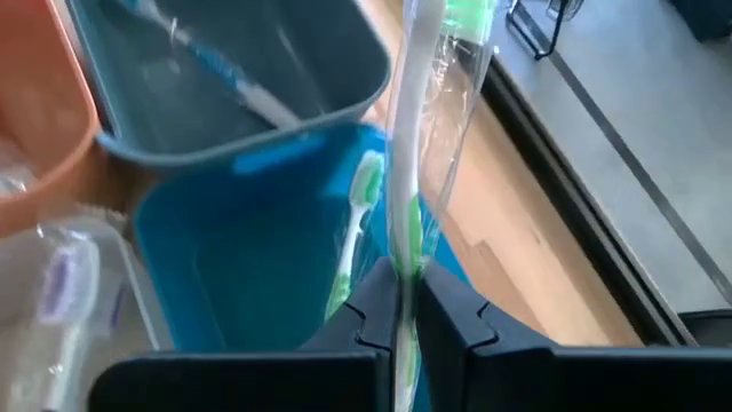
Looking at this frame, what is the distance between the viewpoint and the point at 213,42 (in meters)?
0.265

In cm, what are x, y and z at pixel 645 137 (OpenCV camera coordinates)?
(118.1, -29.6, 159.7)

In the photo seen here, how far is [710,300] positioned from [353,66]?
175.4cm

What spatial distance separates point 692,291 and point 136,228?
1782 millimetres

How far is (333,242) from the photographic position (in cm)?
23.4

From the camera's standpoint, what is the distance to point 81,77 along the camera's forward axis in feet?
0.505

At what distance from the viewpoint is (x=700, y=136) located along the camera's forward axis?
5.542 feet

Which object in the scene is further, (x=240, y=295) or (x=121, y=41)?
(x=121, y=41)

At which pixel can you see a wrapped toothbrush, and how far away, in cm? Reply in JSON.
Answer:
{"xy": [414, 149], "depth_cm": 8.7}

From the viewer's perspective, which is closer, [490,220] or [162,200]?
[162,200]

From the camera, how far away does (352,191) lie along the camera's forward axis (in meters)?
0.193

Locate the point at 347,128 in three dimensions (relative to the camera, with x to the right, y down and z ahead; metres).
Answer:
(-0.014, -0.039, 0.190)

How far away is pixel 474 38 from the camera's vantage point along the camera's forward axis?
7.9cm

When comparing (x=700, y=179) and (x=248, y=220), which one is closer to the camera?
(x=248, y=220)

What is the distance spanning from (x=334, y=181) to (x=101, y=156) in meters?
0.120

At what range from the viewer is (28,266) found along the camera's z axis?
0.141m

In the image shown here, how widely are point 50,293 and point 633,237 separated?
1.658m

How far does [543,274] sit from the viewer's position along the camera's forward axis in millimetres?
265
